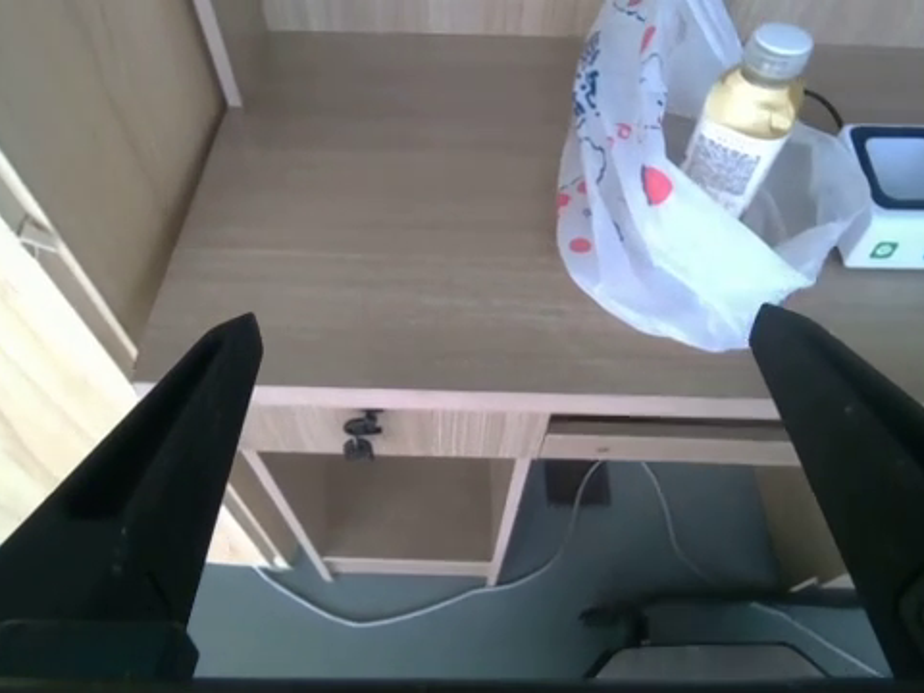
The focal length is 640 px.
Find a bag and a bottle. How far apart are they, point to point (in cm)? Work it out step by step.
Bag: pixel (672, 266), depth ~ 45.5 cm
Bottle: pixel (749, 112), depth ~ 43.1 cm
Difference in the image plane ~ 11.2 cm
Depth difference = 45.5 - 43.1 = 2.4 cm
Distance = sqrt(difference in the image plane**2 + depth difference**2) = sqrt(11.2**2 + 2.4**2) = 11.5 cm
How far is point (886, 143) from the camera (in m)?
0.53
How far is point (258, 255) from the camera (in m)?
0.53
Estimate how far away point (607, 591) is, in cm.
108.1
